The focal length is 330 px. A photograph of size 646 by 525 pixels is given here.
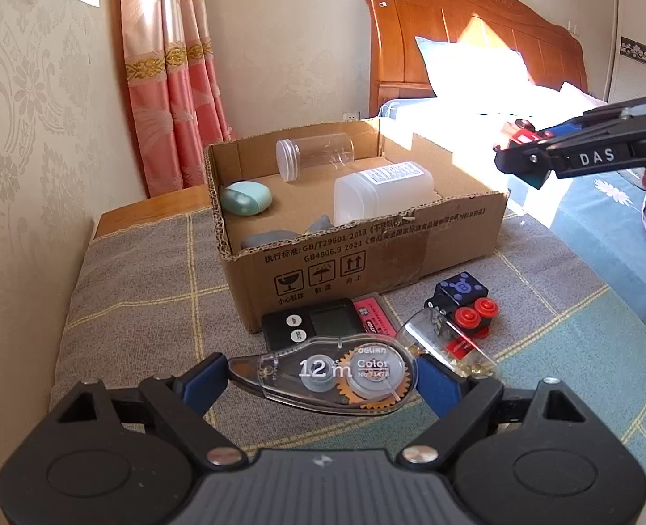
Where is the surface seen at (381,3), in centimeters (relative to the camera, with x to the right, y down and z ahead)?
(24.3, -109.6, 107.7)

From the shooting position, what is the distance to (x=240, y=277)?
212 millimetres

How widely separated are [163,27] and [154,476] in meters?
0.870

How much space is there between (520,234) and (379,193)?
0.210m

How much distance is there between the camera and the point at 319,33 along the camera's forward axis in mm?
1201

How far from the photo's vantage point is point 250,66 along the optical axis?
3.931ft

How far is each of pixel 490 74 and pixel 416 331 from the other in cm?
158.5

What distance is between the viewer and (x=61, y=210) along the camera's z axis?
306 millimetres

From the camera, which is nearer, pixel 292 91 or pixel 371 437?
pixel 371 437

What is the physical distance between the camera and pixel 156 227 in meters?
0.358

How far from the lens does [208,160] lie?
0.342 metres

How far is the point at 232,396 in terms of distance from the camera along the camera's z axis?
210 mm

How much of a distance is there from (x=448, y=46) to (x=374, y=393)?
1.579 metres

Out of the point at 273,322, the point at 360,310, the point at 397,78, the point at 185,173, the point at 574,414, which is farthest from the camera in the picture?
the point at 397,78

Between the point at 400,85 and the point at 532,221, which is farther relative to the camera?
the point at 400,85

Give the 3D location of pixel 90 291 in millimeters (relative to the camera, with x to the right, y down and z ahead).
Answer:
(-240, 27, 284)

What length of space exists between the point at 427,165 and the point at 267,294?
0.265 metres

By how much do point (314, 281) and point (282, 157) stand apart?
0.233 m

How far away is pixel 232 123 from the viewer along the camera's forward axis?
1315mm

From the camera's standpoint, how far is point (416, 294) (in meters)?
0.282

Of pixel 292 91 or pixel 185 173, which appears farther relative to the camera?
pixel 292 91

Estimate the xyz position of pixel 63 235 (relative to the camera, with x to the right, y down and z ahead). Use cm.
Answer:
(-30.4, -3.6, 30.2)

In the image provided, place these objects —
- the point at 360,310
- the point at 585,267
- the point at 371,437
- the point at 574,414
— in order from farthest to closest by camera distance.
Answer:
the point at 585,267, the point at 360,310, the point at 371,437, the point at 574,414
